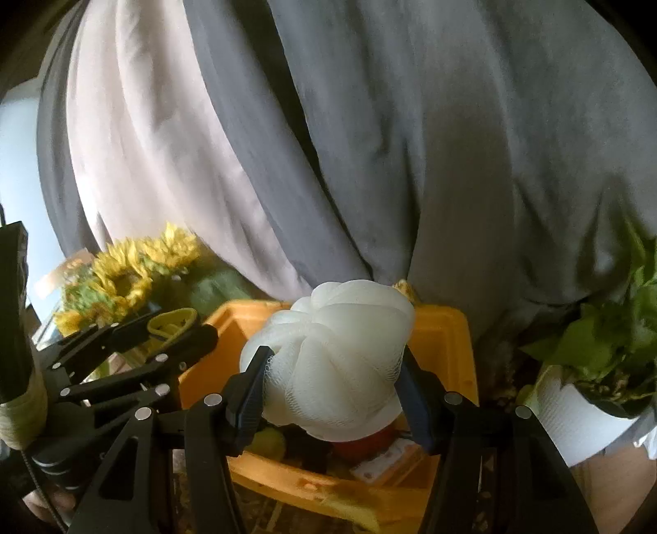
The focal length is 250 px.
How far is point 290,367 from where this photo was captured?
0.343 feet

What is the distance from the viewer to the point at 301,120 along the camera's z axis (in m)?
0.22

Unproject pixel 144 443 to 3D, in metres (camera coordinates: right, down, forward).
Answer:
(-0.055, 0.047, 0.047)

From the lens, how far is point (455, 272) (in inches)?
8.57

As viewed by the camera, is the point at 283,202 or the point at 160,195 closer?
the point at 283,202

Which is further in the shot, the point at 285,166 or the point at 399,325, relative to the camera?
the point at 285,166

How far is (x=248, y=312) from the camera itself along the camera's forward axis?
311 millimetres

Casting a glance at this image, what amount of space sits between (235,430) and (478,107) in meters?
0.23

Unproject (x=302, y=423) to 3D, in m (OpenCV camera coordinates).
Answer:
(-0.014, 0.066, 0.105)

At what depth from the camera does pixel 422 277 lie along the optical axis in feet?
0.79

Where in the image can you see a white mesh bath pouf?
(333, 349)

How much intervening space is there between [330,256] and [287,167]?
108 millimetres

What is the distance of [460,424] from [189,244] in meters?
0.35

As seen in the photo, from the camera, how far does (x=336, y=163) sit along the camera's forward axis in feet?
0.73

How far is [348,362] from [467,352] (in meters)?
0.14

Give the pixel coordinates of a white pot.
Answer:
(583, 407)

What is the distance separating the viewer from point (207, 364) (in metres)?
0.26

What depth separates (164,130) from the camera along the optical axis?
0.812 ft

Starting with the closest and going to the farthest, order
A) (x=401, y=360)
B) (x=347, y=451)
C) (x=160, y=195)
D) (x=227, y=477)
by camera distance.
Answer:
(x=227, y=477)
(x=401, y=360)
(x=347, y=451)
(x=160, y=195)
